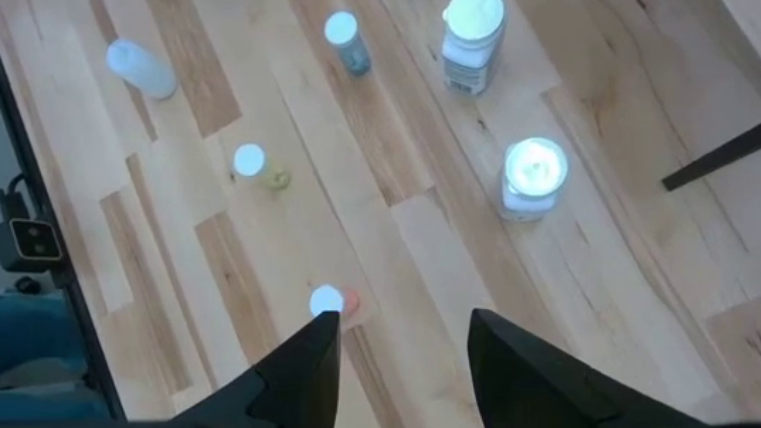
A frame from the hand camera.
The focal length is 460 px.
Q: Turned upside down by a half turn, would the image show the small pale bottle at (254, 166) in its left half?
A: no
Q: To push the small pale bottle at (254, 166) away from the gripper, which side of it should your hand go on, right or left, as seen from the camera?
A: right
